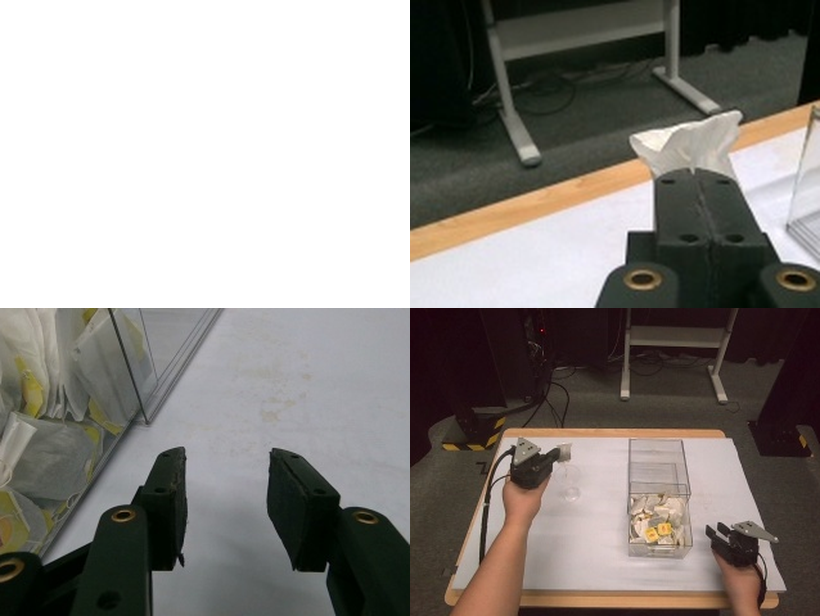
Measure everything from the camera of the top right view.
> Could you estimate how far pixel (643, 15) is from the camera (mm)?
The camera is 1927 mm from pixel (643, 15).
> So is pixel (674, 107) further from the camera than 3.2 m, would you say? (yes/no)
No
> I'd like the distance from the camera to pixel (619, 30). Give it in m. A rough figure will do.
Maybe 1.93 m.
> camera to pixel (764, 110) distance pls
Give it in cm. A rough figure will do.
Its depth is about 185 cm.
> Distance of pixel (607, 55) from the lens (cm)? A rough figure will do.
Close to 224 cm.
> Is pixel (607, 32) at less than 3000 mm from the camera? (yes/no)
Yes
